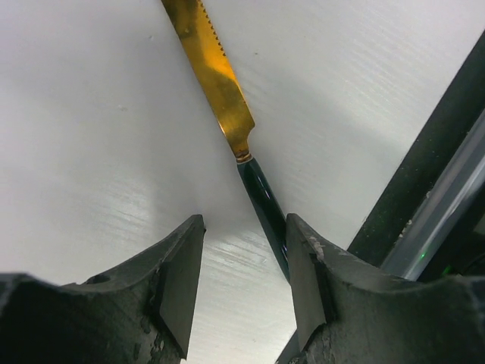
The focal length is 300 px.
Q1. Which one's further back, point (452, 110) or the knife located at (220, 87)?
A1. Point (452, 110).

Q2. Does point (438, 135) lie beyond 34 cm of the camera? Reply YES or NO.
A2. NO.

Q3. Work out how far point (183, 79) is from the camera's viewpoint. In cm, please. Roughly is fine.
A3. About 13 cm.

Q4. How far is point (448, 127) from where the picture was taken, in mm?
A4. About 167 mm.

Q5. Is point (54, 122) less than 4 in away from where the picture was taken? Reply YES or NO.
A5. NO.

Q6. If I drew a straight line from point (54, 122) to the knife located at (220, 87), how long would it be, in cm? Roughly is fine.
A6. About 7 cm.

